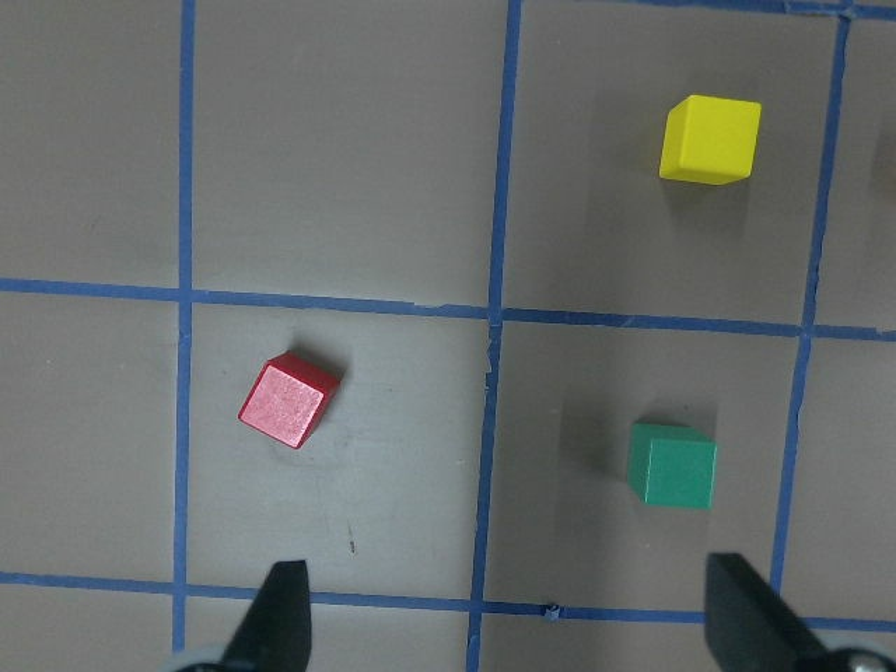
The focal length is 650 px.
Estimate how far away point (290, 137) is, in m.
0.486
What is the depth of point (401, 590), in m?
0.524
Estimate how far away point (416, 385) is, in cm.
50.7
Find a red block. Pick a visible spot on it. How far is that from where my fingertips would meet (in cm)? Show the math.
Where the fingertips would meet: at (502, 571), depth ≈ 16.0 cm
Red block: at (287, 399), depth ≈ 45.6 cm
Ahead = object depth − fingertip depth = 45.6 − 16.0 = 29.6 cm
Right of the fingertips ≈ -12.7 cm
Down from the fingertips ≈ -1.5 cm
Distance = √(ahead² + right² + down²) = √(29.6² + (-12.7)² + (-1.5)²) = 32.2 cm
